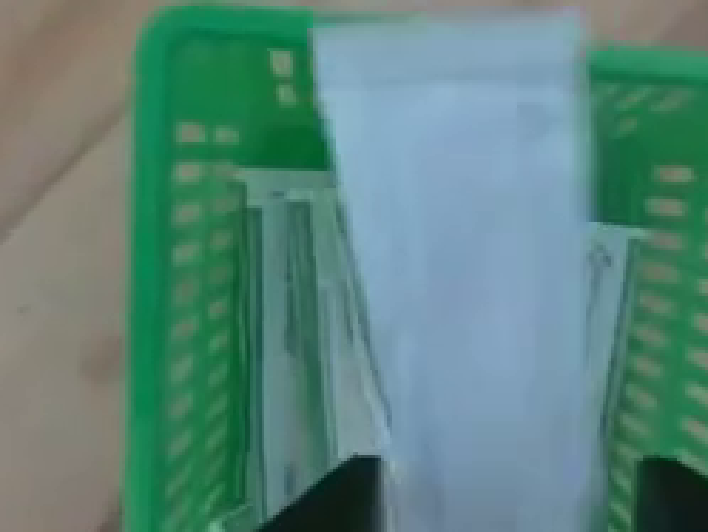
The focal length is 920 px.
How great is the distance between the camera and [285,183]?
0.197 m

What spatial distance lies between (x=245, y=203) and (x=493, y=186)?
8.0 centimetres

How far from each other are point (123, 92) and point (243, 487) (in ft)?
0.286

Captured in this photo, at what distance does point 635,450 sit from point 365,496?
0.125 m

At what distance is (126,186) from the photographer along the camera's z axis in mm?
204

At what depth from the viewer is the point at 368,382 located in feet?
0.614

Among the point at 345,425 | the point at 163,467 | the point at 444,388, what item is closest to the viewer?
the point at 444,388

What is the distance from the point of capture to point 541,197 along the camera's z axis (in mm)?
130

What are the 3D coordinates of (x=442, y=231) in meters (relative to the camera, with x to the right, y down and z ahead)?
(0.013, -0.005, 0.131)

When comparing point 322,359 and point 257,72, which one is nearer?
point 257,72

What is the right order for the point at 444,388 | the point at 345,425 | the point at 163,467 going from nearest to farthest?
the point at 444,388
the point at 163,467
the point at 345,425

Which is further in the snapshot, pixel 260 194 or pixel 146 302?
pixel 260 194

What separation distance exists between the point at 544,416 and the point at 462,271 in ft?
0.083

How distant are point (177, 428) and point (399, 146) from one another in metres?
0.069

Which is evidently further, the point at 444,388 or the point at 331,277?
the point at 331,277

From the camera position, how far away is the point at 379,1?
0.199m

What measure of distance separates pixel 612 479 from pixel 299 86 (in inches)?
4.42

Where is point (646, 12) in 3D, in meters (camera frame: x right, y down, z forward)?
(0.065, -0.056, 0.203)

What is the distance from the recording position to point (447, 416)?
134mm

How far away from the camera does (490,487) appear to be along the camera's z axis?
0.135m

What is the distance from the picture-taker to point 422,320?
132 mm

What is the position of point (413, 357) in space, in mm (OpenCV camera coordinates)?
(9, 13, 133)

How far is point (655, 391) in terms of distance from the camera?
19.3cm
